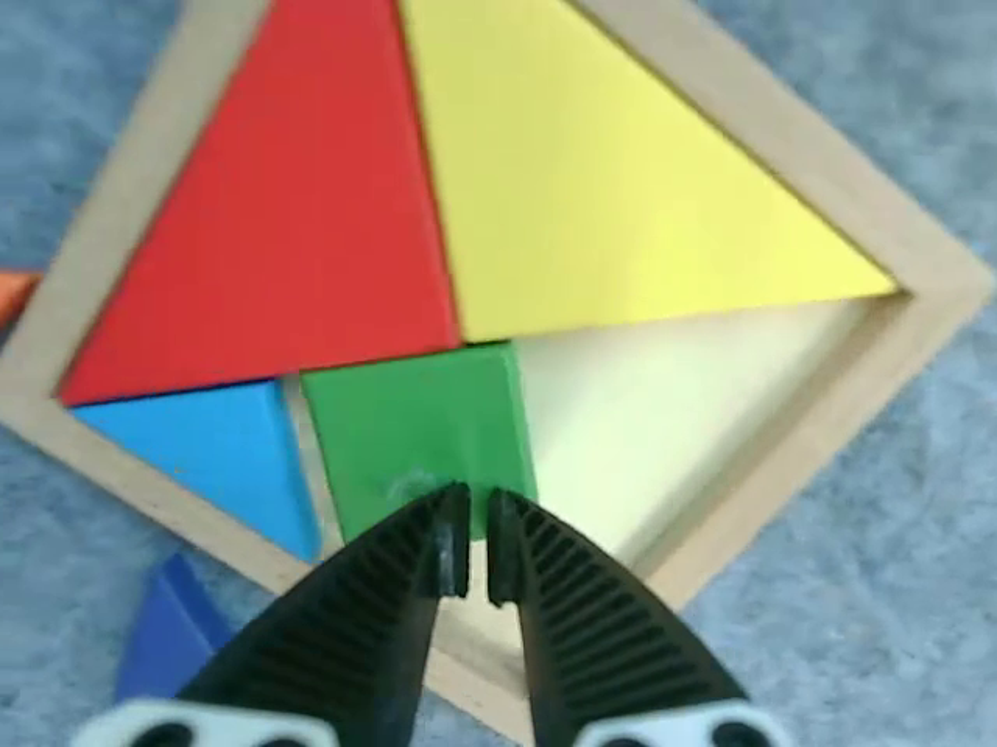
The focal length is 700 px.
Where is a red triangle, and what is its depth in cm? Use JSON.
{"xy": [288, 256], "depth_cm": 10.9}
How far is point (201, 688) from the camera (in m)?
0.078
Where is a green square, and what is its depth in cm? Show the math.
Location: (407, 427)
Opposite edges: (326, 465), (527, 434)
Size in the image = √((527 - 326)² + (465 - 434)²) = 203 px
Real size ≈ 3.4 cm
Distance = focal length · real size / size in the image = 700 · 3.4 / 203 = 11.7 cm
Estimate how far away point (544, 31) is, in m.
0.099
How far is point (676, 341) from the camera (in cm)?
12.0
